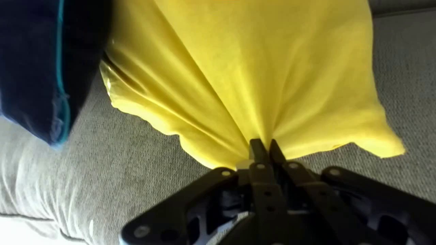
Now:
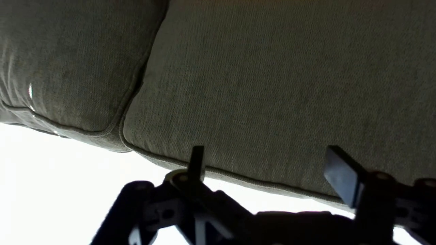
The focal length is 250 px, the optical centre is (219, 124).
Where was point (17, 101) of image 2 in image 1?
[76, 234]
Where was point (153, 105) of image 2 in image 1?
out of view
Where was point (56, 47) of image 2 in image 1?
[122, 178]
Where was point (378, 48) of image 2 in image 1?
out of view
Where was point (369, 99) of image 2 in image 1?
out of view
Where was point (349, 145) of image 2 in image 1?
out of view
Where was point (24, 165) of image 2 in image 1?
out of view
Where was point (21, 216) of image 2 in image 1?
out of view
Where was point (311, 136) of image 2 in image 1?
out of view
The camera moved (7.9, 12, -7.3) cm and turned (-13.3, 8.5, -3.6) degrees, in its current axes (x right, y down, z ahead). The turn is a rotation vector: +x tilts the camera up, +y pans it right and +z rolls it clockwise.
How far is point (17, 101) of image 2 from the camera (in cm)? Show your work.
Same point in image 1: (76, 234)
Lens distortion: small
Without the rotation = (76, 234) rotated by (13.3, -8.5, 3.6) degrees = (29, 167)
Disparity in y = 167 - 101 = 66 px
Pixels from centre = 167 - 124 = 43 px
Depth = (focal length * move down - pixels from centre * move ahead) / disparity = (250 * 12 - 43 * (-7.3)) / 66 = (3000 - (-313.9)) / 66 = 3313.9 / 66 = 50.2 cm
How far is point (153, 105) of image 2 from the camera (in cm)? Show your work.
Same point in image 1: out of view, so can't triangulate
Depth ~ 41.3 cm
